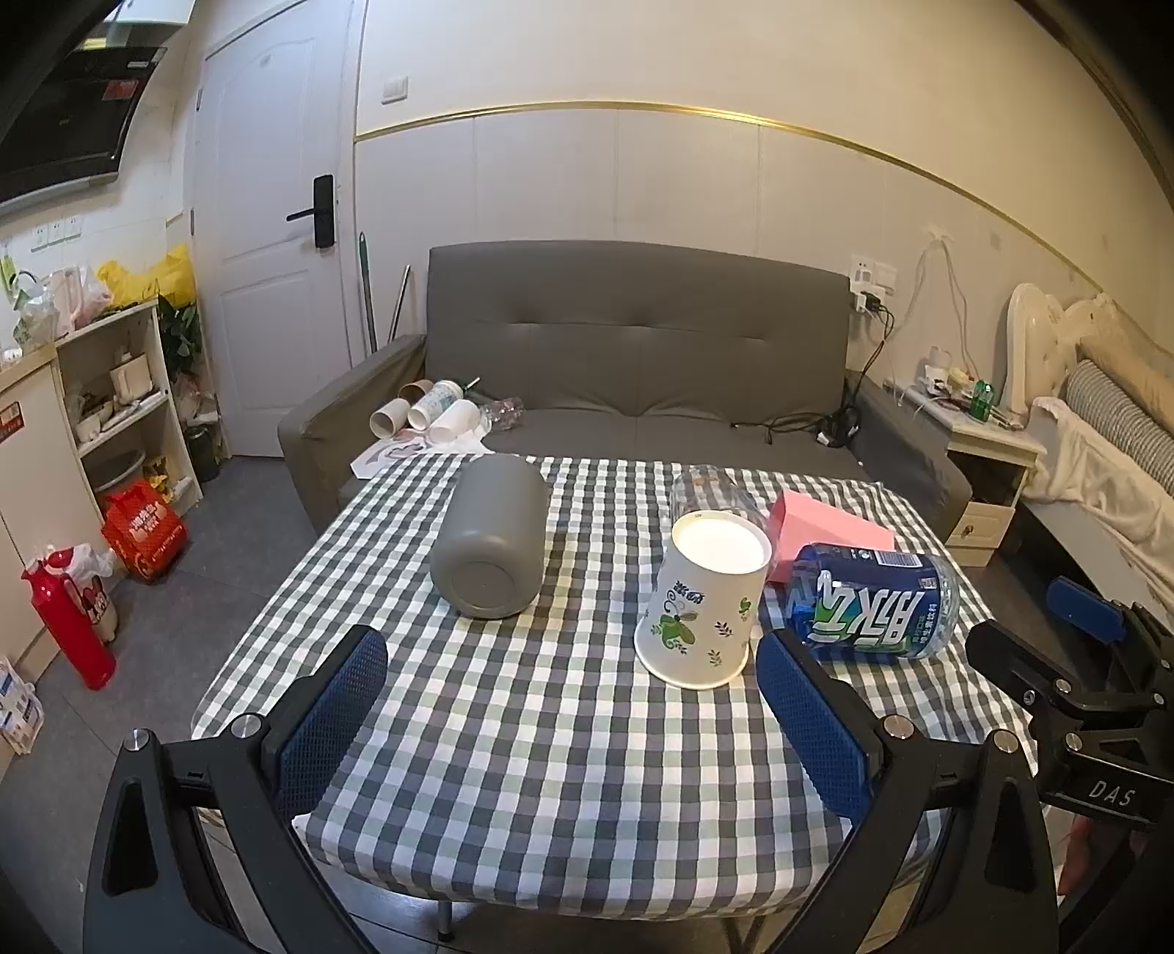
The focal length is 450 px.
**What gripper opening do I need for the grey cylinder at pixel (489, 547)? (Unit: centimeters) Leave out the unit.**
6.5

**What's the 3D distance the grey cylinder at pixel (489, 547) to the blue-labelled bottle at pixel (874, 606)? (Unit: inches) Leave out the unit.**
8.8

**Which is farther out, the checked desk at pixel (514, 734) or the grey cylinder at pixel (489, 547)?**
grey cylinder

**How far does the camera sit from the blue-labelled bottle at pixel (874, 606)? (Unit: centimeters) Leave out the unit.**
21.0

